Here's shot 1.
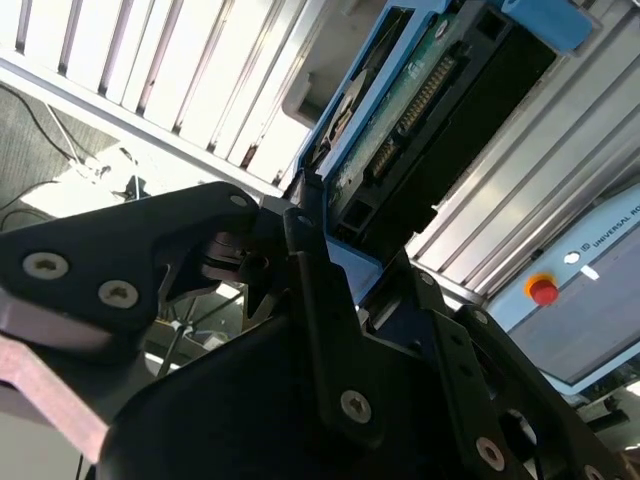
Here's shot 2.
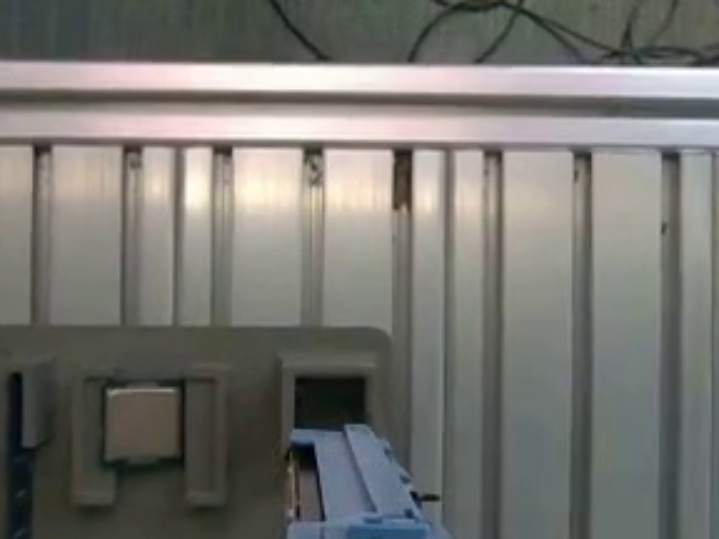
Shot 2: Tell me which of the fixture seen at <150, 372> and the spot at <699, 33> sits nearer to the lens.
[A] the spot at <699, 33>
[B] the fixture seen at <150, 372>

B

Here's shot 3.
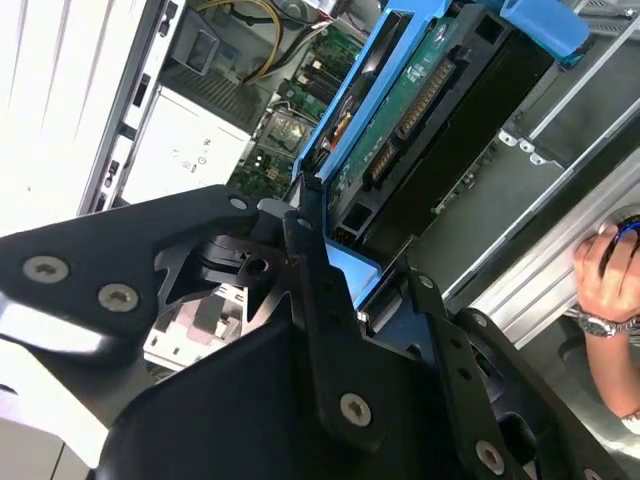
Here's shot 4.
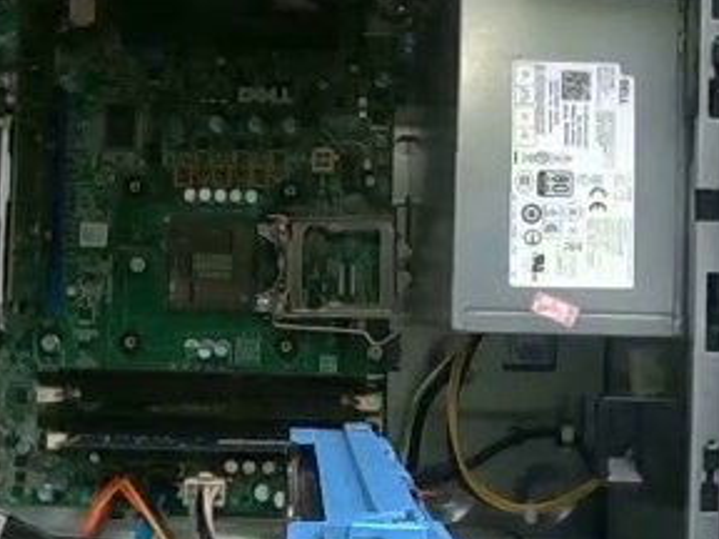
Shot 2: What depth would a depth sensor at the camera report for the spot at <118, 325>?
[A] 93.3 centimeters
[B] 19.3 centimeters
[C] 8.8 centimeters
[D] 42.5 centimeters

D

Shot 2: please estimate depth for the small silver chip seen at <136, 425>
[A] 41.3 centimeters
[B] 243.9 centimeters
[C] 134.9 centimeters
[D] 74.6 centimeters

A

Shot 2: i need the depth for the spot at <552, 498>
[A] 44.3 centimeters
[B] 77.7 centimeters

A

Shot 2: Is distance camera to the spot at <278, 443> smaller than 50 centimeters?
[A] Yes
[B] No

A

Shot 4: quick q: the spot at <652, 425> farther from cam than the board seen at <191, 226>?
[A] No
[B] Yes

A

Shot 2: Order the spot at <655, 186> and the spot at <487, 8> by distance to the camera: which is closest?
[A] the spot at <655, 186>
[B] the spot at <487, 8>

A

